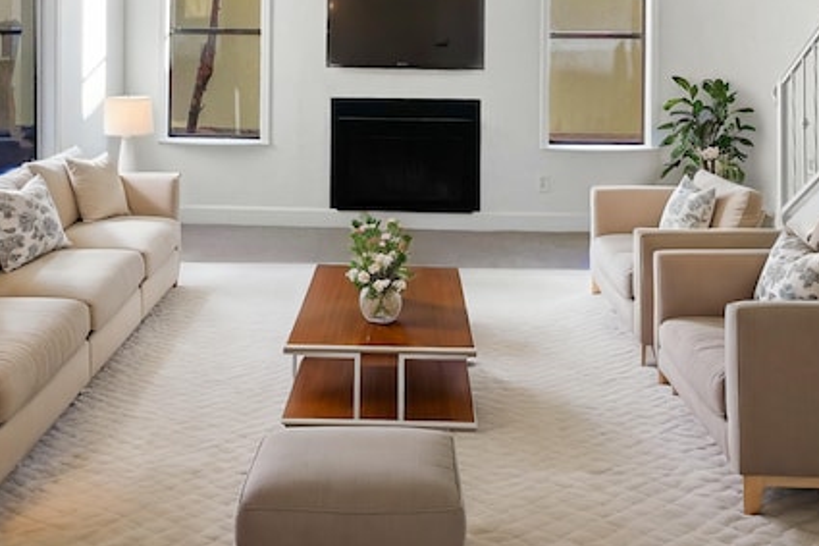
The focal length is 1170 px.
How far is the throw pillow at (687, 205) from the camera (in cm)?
584.8
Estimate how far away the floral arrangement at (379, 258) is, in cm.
485.9
